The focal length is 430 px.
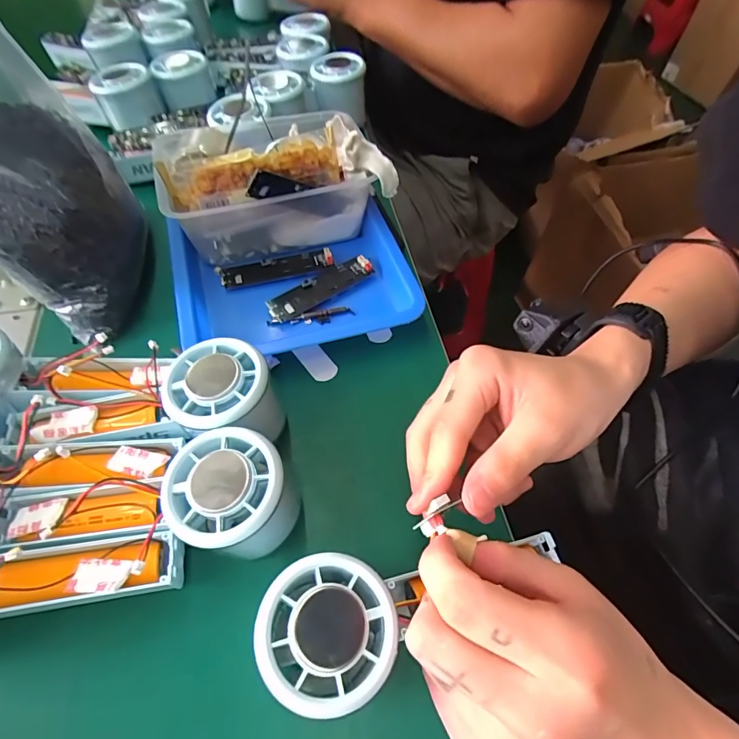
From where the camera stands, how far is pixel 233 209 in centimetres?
30.9

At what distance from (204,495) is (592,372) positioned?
207 millimetres

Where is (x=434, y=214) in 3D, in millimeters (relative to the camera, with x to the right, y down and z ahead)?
(100, -238, 664)

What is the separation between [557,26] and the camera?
0.421 m

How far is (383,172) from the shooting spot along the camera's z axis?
33.2 cm

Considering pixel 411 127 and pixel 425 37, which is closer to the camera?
pixel 425 37

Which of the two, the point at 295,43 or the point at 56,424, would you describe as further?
the point at 295,43

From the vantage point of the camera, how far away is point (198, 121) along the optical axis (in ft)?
1.270

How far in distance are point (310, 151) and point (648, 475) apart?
0.335m

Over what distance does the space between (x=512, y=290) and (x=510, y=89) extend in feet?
3.012

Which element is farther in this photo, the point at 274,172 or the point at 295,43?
the point at 295,43

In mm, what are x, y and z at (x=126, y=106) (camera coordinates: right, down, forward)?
(-234, -253, 417)

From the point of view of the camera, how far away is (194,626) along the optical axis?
0.226m

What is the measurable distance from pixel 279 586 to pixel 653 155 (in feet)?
4.171

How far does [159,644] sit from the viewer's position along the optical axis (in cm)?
22.0

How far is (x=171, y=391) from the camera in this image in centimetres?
23.9

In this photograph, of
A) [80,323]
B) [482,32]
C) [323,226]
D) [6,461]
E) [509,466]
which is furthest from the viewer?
[482,32]

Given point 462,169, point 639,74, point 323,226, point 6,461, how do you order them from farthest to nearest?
1. point 639,74
2. point 462,169
3. point 323,226
4. point 6,461

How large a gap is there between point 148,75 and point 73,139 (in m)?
0.194

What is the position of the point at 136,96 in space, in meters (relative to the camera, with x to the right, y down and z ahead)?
(-0.221, -0.259, 0.411)

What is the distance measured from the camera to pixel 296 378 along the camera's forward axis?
0.310 m

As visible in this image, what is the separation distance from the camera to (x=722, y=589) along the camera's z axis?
300 mm

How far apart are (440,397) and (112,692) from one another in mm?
218
